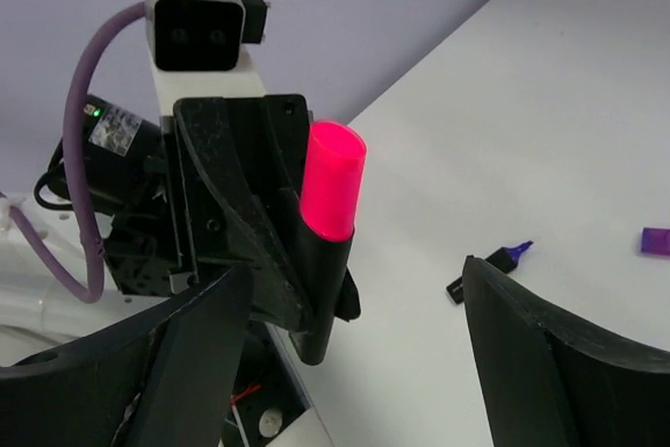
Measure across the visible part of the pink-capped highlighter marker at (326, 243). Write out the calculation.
Real span ≈ 2.1 cm
Endpoints: (295, 239), (350, 247)
Span in the image = √((350 − 295)² + (247 − 239)²) = 56 px
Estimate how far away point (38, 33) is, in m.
0.524
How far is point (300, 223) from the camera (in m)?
0.163
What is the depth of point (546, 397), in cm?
7.8
